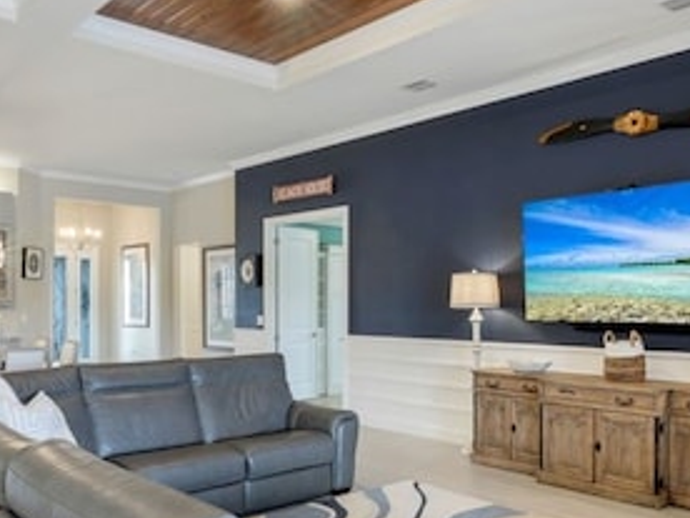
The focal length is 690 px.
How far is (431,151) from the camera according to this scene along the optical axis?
6.26m

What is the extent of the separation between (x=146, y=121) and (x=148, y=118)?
3.8 inches

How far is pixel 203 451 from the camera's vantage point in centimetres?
378

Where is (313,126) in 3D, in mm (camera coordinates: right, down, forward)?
(-292, -1264, 6875)

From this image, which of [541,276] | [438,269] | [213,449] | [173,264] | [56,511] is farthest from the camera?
[173,264]

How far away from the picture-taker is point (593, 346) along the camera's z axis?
4.91 metres

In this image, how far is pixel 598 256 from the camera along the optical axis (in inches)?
189

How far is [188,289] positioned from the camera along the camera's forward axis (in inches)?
392

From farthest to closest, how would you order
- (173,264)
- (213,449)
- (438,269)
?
(173,264) > (438,269) > (213,449)

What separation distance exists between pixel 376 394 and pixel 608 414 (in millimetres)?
2858

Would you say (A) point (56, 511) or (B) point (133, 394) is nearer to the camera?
(A) point (56, 511)

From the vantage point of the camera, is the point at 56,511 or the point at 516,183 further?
the point at 516,183

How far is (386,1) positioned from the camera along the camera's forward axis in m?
4.43

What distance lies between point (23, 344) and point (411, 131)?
5.30 metres

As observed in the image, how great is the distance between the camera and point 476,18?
168 inches

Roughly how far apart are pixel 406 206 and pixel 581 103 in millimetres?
1885

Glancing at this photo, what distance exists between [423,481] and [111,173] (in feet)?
21.4

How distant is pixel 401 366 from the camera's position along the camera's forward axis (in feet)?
21.2

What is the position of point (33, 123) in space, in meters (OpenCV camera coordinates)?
(-2.93, -1.25, 6.78)

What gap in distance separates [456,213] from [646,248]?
5.96 ft

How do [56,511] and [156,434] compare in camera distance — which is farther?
[156,434]

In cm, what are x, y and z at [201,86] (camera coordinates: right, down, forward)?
(-114, -135, 569)

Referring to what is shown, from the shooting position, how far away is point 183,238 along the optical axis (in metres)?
10.0
